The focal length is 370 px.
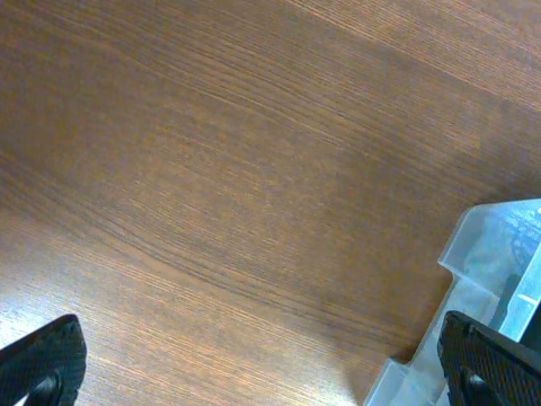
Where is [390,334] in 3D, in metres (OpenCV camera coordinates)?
(0.116, 0.127, 0.355)

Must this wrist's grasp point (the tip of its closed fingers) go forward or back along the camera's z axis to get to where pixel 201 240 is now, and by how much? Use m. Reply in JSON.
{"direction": "forward", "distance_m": 0.249}

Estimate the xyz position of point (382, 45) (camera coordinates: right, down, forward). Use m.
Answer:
(0.106, -0.149, 0.347)

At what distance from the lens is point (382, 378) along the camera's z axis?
1.166 ft

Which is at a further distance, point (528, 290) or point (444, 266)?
point (444, 266)

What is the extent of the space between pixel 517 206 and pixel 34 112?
425mm

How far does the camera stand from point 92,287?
34.1cm

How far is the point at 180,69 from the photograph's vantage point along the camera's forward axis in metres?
0.339

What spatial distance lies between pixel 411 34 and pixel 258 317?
0.306 meters

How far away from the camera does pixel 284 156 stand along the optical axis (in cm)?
34.5

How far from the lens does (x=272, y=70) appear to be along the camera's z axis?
0.343 meters

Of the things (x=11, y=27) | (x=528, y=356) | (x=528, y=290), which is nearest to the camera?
(x=528, y=356)

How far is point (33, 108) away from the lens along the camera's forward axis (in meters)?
0.334

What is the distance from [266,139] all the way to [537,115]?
0.263 metres

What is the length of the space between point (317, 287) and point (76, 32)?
32.8cm

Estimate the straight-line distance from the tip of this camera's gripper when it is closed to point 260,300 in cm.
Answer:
26.0

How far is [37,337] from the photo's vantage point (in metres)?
0.077

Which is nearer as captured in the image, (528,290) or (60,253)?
(528,290)

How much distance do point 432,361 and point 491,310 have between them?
0.343ft

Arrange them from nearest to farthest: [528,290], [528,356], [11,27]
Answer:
[528,356], [528,290], [11,27]

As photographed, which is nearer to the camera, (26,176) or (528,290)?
(528,290)

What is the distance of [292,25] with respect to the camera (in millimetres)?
343

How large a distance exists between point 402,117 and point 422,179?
0.062 m

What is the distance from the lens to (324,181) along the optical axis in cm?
34.8

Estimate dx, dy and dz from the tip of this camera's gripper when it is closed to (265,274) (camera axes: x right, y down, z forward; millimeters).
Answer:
(-3, 34, 253)

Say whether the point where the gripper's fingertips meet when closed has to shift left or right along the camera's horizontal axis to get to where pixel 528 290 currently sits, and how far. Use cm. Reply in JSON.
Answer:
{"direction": "right", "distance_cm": 15.6}

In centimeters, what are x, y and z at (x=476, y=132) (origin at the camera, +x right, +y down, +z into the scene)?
(19.7, -6.8, 35.3)
